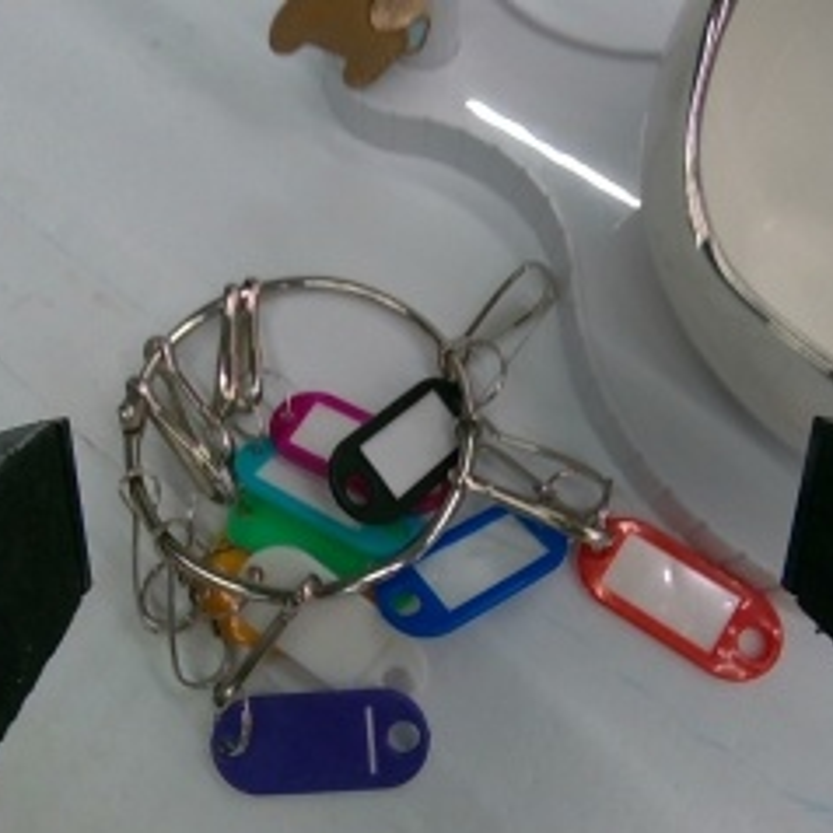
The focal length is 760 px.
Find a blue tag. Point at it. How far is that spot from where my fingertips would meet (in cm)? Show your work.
Where the fingertips would meet: pixel (413, 463), depth ≈ 11.2 cm
Blue tag: pixel (320, 743), depth ≈ 16.4 cm
Forward = object depth - fingertip depth = 16.4 - 11.2 = 5.2 cm
Right of the fingertips ≈ -1.6 cm
Down from the fingertips ≈ 6.4 cm
Distance = √(forward² + right² + down²) = √(5.2² + (-1.6)² + 6.4²) = 8.4 cm
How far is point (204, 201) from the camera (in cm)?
22.1
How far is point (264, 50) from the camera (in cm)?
23.8
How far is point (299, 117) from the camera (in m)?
0.228
